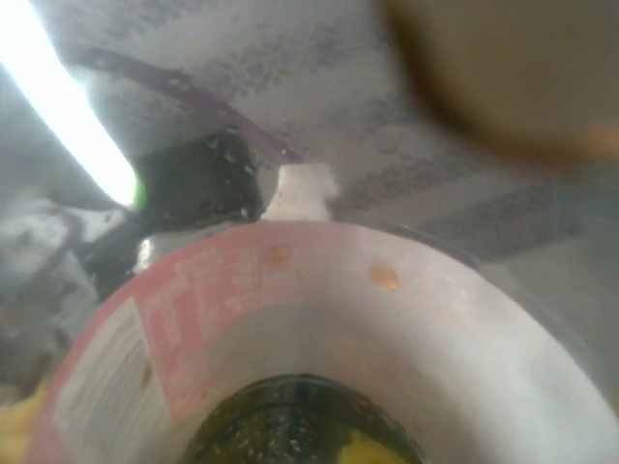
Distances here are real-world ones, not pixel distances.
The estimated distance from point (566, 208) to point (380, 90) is 484 mm.
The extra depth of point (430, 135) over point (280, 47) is 91 mm.
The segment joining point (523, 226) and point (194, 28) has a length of 735 mm.
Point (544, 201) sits 781 mm from the camera.
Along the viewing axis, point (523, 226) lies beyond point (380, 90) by 159 mm.
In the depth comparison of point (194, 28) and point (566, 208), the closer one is point (194, 28).
